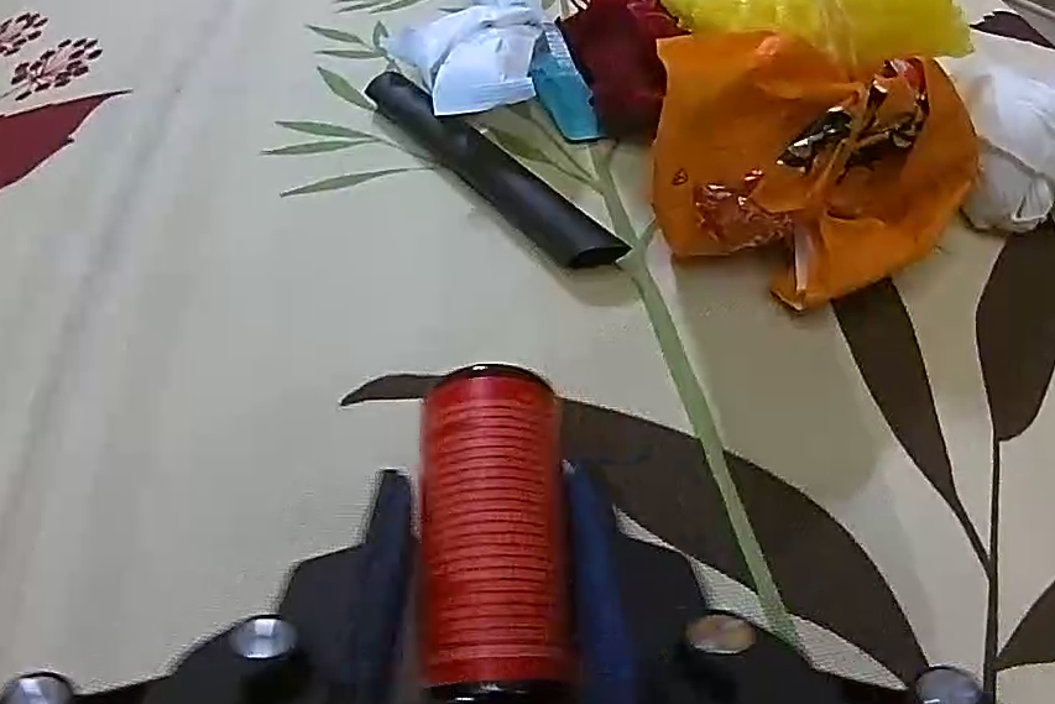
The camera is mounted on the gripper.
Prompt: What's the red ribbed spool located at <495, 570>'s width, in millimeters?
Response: 20 millimeters

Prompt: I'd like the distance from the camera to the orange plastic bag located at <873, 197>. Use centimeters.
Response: 14.4 centimeters

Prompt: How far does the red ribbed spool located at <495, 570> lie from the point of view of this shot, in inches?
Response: 3.9 inches

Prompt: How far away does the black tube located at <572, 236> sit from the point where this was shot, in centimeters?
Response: 16.3 centimeters

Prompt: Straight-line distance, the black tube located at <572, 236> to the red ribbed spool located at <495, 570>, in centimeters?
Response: 8.3 centimeters

